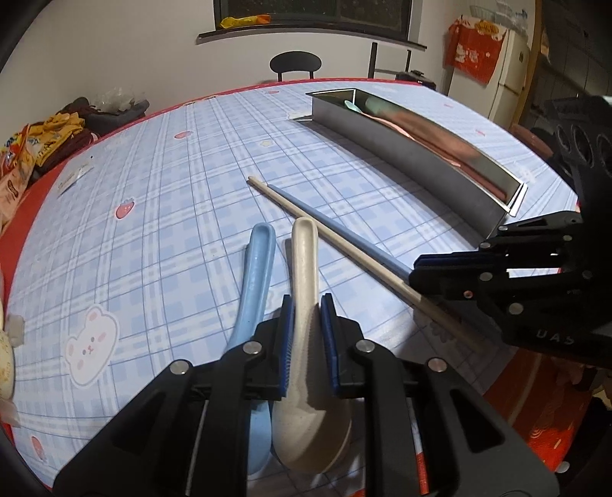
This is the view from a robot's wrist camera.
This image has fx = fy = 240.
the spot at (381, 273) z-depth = 5.6 in.
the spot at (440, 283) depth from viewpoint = 4.7 in.
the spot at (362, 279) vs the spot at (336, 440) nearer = The spot at (336, 440).
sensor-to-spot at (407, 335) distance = 4.7 in.
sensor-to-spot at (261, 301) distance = 5.1 in.
